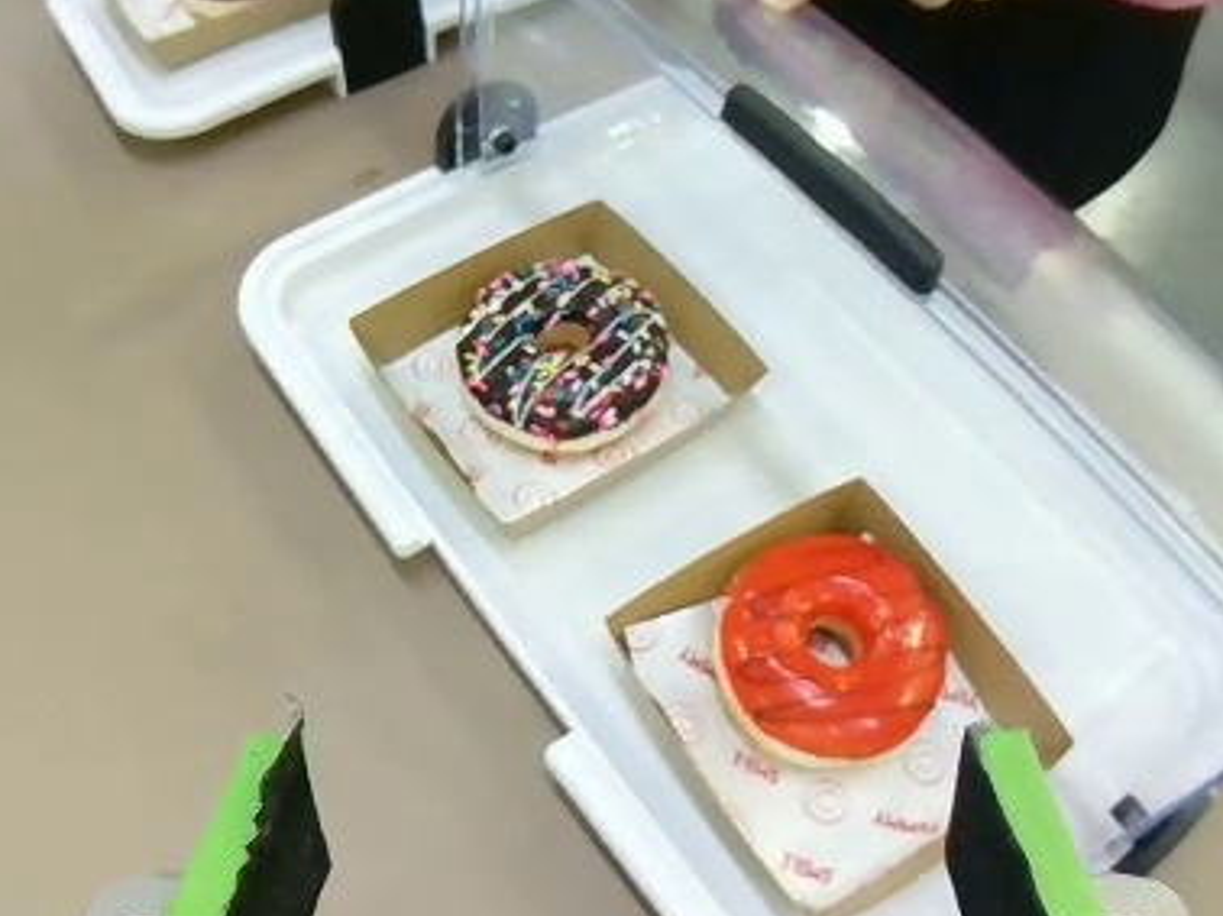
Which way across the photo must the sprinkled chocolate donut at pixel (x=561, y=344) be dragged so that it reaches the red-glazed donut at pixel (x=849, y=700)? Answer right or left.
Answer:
right
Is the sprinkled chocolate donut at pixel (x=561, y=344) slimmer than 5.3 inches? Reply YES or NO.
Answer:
YES
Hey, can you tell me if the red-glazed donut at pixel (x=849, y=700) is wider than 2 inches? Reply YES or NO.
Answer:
YES
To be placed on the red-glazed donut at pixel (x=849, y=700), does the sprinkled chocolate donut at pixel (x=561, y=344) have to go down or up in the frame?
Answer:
down
